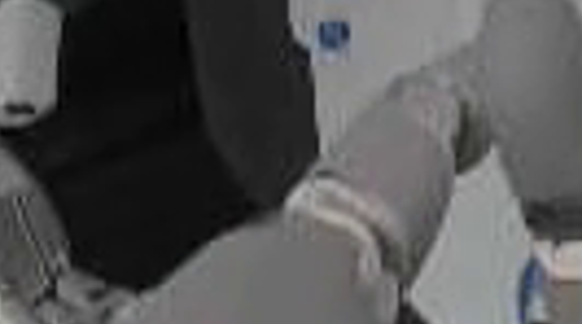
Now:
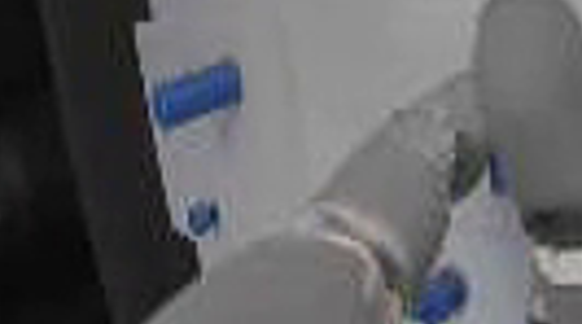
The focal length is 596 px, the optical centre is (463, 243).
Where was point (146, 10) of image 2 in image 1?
out of view
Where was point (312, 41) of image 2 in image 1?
out of view
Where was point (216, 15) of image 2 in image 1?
out of view
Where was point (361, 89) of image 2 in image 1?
out of view
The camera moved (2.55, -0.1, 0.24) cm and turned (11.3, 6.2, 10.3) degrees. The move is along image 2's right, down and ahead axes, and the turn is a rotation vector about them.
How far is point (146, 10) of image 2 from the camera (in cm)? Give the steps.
In image 1: out of view, so can't triangulate
Estimated depth ≈ 28.7 cm
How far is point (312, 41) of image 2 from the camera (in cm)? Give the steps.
In image 1: out of view, so can't triangulate
Estimated depth ≈ 20.0 cm
